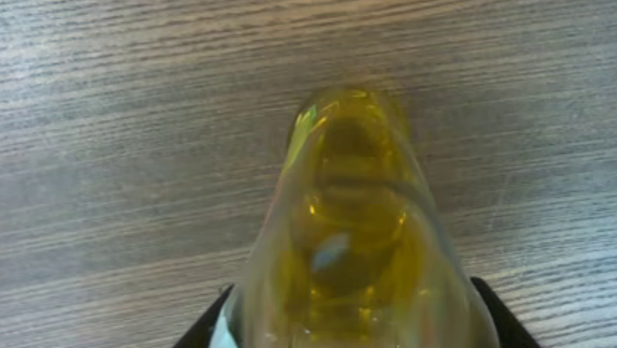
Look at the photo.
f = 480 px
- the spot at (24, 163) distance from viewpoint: 200 millimetres
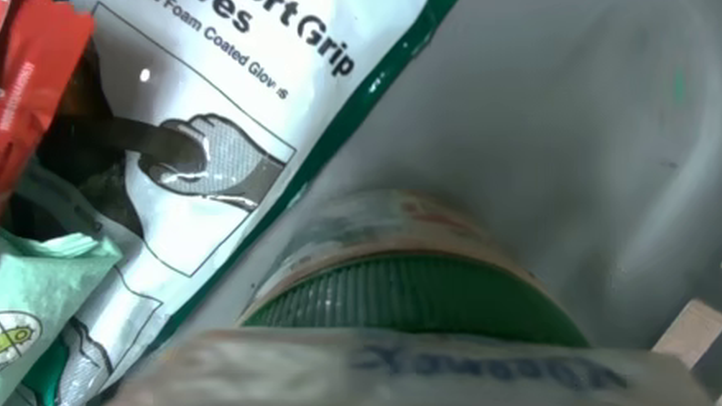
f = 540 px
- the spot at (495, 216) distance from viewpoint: 137 millimetres
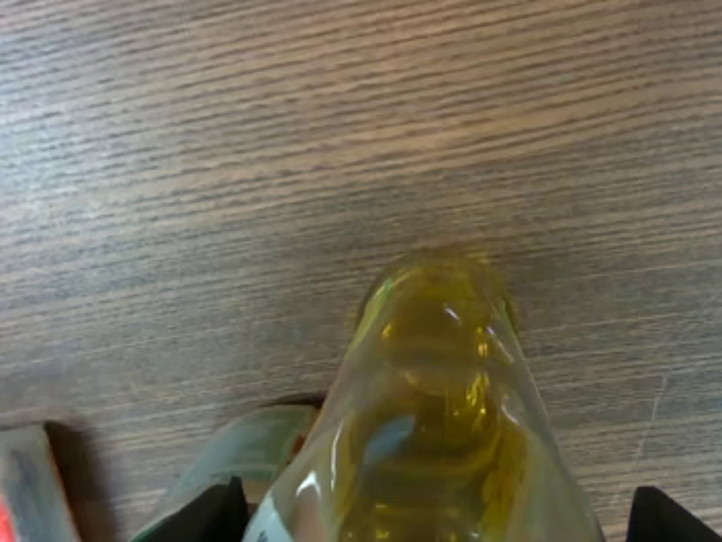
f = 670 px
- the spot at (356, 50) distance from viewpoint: 183 millimetres
